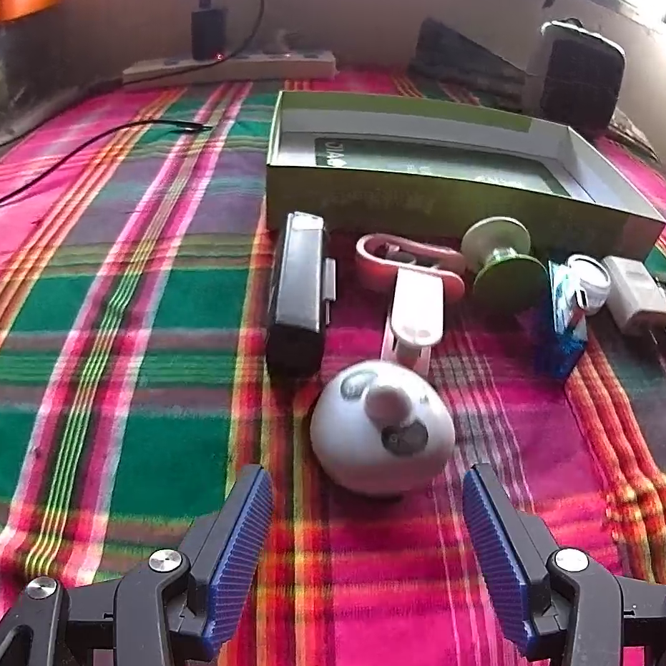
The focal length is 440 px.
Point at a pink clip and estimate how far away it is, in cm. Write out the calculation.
Location: (444, 263)
Endpoints: (355, 259), (462, 275)
Size in pixels = √((462 - 355)² + (275 - 259)²) = 108 px
Physical size ≈ 4.4 cm
Distance = focal length × physical size / size in pixels = 440 × 4.4 / 108 = 17.9 cm
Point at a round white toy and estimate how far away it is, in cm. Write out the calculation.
Location: (380, 425)
Endpoints: (330, 381), (429, 480)
Size in pixels = √((429 - 330)² + (480 - 381)²) = 140 px
Physical size ≈ 4.2 cm
Distance = focal length × physical size / size in pixels = 440 × 4.2 / 140 = 13.2 cm
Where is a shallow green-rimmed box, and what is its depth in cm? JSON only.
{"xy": [380, 150], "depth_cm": 28.7}
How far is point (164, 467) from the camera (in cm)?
12.5
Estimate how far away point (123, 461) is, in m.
0.12
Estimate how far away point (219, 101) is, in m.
0.36
